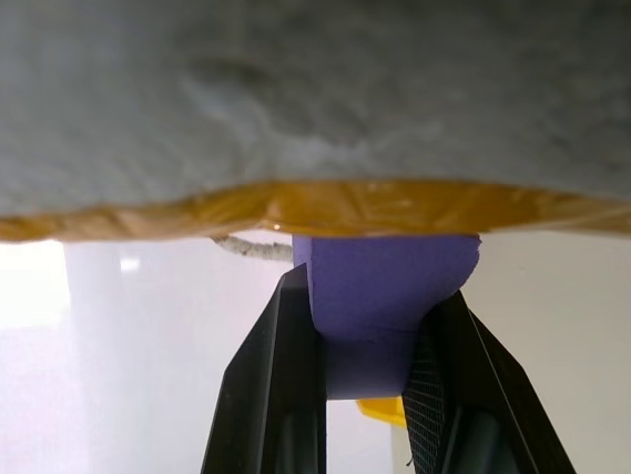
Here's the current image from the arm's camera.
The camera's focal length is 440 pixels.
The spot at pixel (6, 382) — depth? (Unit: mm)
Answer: Roughly 541 mm from the viewpoint.
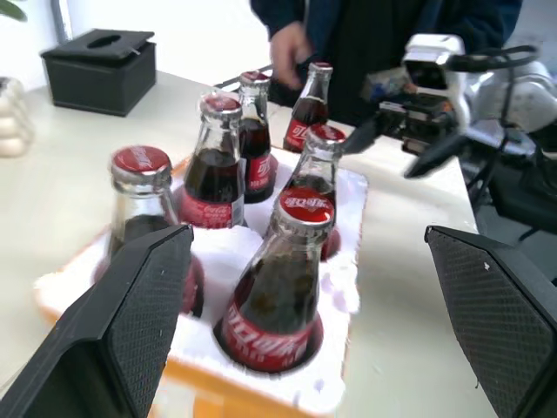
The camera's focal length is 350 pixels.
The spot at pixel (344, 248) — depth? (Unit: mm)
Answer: Roughly 273 mm from the viewpoint.
